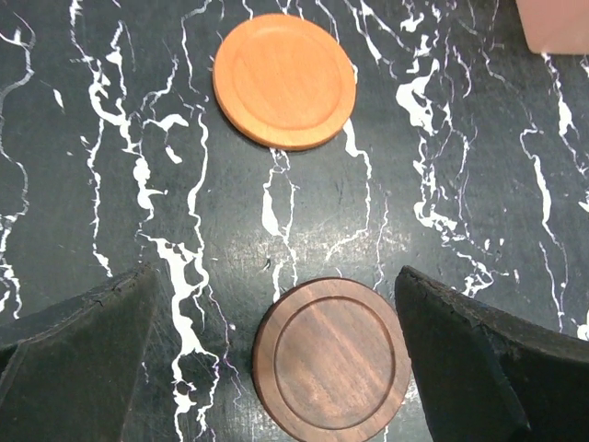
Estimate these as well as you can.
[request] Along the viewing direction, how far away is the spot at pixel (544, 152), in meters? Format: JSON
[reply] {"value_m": 0.292}
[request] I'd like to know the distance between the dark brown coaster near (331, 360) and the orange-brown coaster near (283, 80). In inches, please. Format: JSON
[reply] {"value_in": 6.5}
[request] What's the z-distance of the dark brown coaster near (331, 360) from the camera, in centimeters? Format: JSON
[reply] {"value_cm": 21.5}
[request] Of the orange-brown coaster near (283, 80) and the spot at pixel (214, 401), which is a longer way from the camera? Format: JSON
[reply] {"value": "orange-brown coaster near (283, 80)"}
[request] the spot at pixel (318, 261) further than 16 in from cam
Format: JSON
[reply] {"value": false}
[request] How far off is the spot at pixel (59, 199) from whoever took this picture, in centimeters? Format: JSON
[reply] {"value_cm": 20.4}
